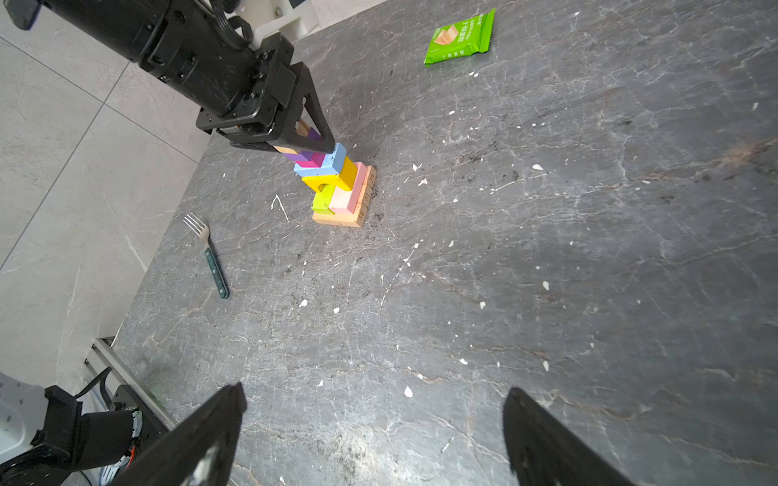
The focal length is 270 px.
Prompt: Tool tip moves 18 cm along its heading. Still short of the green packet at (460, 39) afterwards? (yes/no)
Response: Yes.

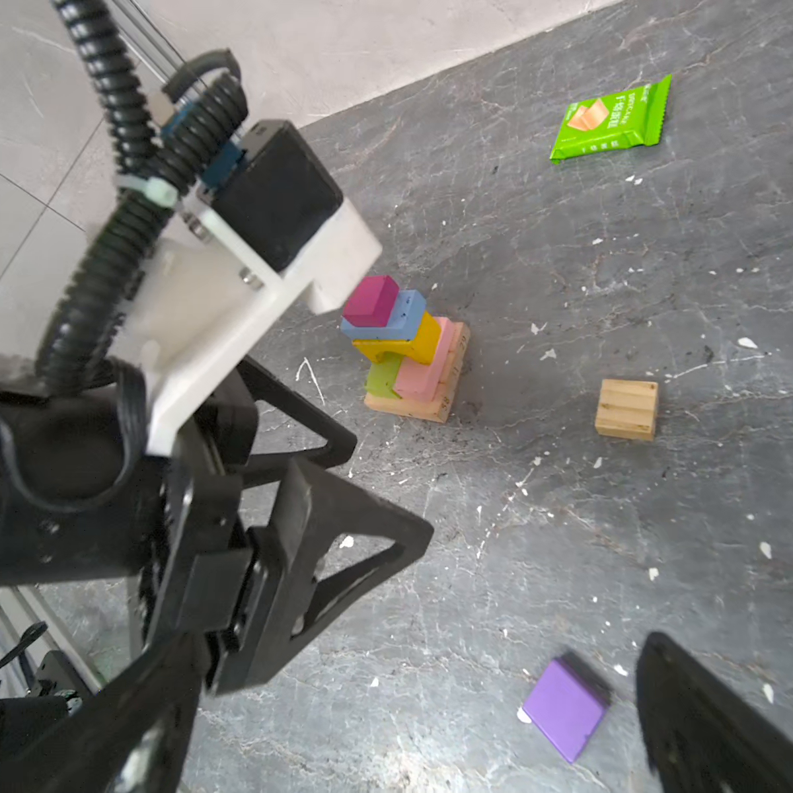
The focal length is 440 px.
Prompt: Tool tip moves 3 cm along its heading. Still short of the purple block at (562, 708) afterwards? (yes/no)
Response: Yes.

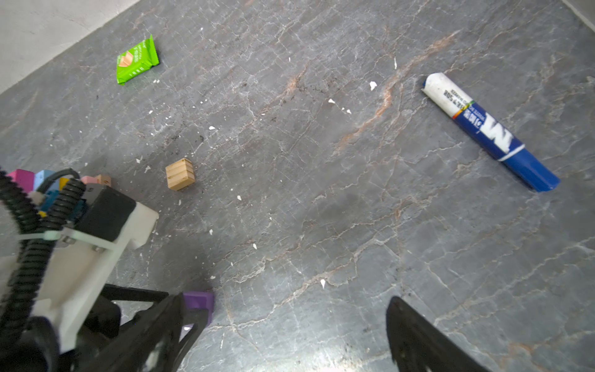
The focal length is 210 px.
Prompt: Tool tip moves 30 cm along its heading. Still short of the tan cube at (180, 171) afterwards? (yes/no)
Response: No.

